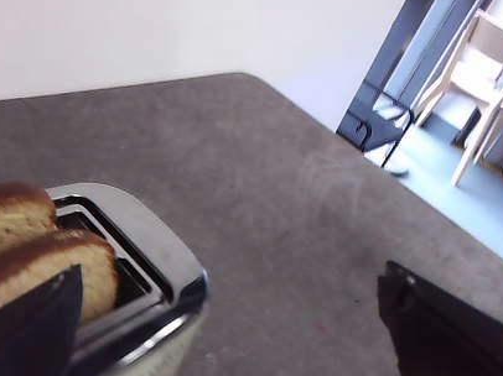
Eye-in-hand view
Prompt: Looking down the gripper's axis, how far ahead of the tips is the toaster, in mm? Number only.
Response: 166

Prompt: Looking at the image, is the toaster situated on the gripper's left or right?
Response: left

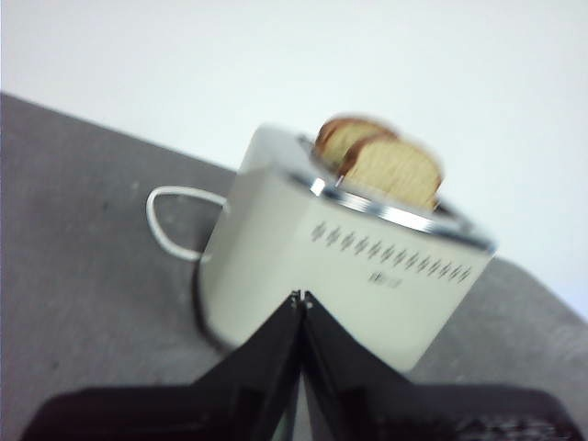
Prompt: Looking down the gripper's axis, how far ahead of the tips is the toaster, in mm? Number only.
Response: 204

Prompt: Looking at the image, is the toaster situated on the gripper's left or right?
Response: right

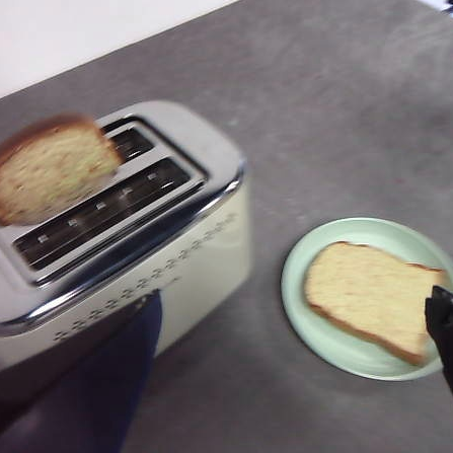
Prompt: Looking down the gripper's axis, how far ahead of the tips is the bread located at (370, 293), in mm? Number only.
Response: 331

Prompt: Looking at the image, is the bread located at (370, 293) situated on the gripper's left or right?
Response: right

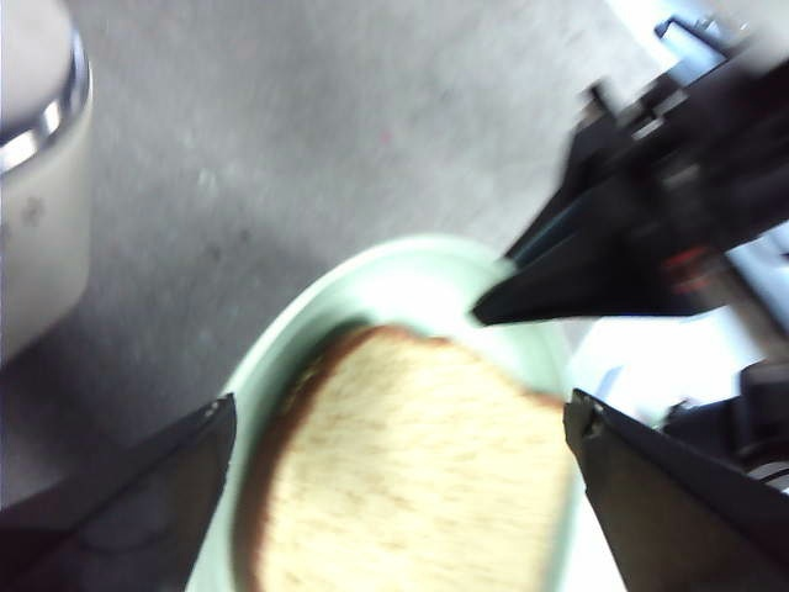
Prompt: Looking down the gripper's axis, how far ahead of the tips is the bread, in mm? Number only.
Response: 33

